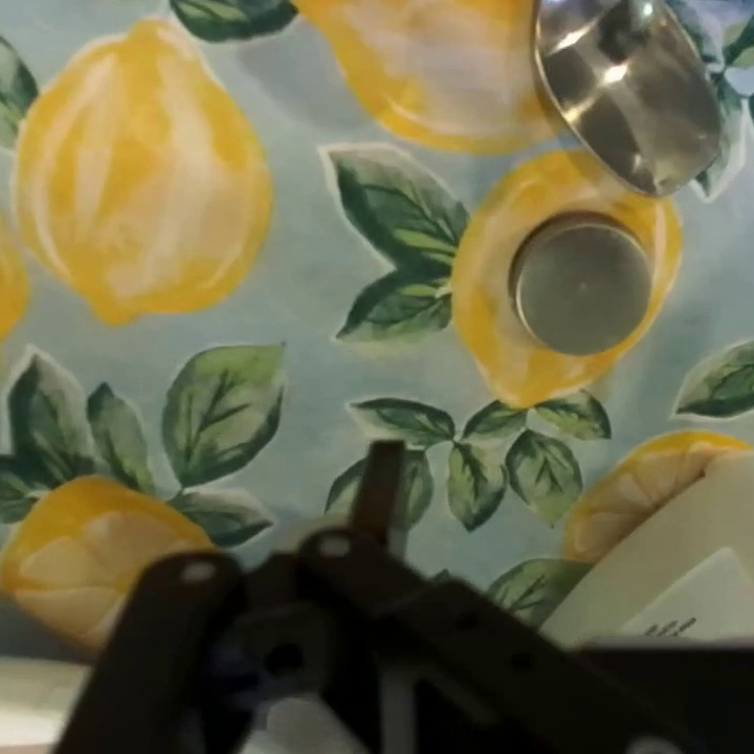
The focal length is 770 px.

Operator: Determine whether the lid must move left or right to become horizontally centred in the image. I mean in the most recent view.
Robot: left
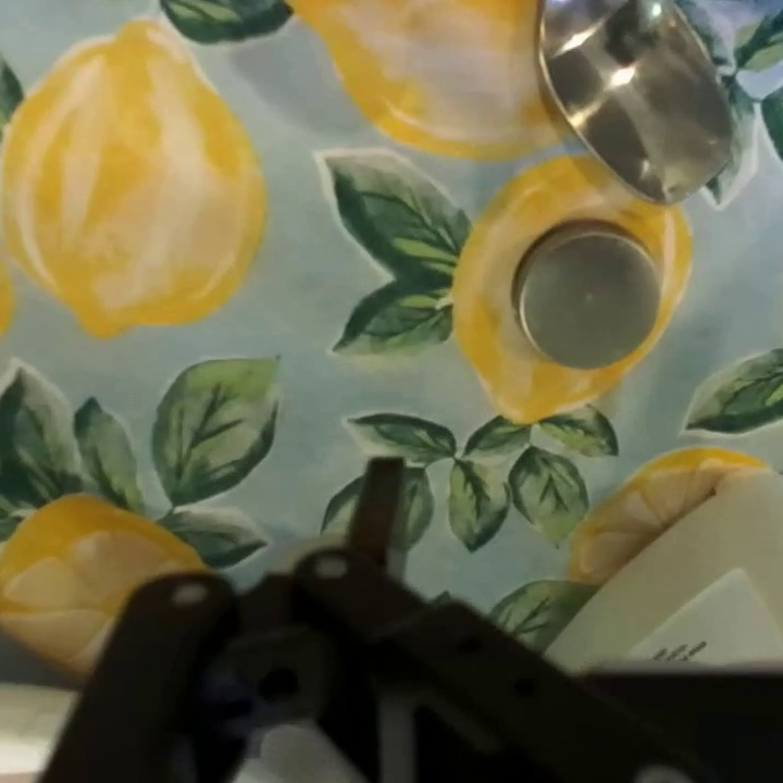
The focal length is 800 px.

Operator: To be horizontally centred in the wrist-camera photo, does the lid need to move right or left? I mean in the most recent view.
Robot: left
